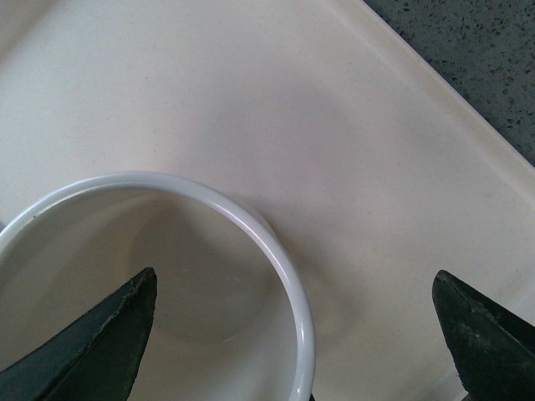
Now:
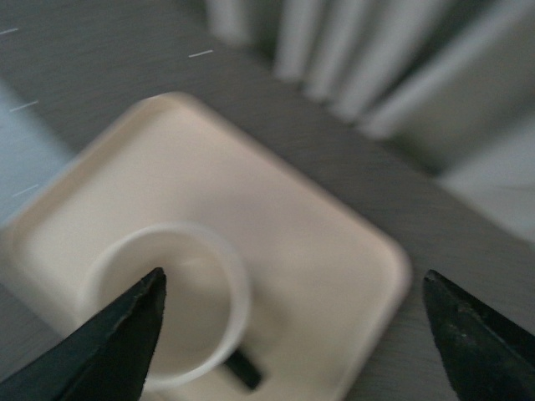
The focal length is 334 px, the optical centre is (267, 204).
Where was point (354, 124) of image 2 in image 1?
out of view
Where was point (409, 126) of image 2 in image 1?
out of view
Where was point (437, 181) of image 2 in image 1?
out of view
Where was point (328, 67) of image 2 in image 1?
out of view
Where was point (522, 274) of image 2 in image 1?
out of view
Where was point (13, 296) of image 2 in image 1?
out of view
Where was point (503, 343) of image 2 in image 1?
on the gripper
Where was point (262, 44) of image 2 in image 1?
out of view
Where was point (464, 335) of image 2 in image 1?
on the gripper
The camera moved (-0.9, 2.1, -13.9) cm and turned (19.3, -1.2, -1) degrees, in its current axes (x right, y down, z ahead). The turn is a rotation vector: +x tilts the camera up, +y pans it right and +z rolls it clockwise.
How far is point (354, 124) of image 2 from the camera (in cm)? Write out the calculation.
Same point in image 1: out of view, so can't triangulate
Estimated depth ≈ 33.9 cm
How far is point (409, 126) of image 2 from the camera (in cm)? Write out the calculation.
Same point in image 1: out of view, so can't triangulate
Estimated depth ≈ 33.8 cm
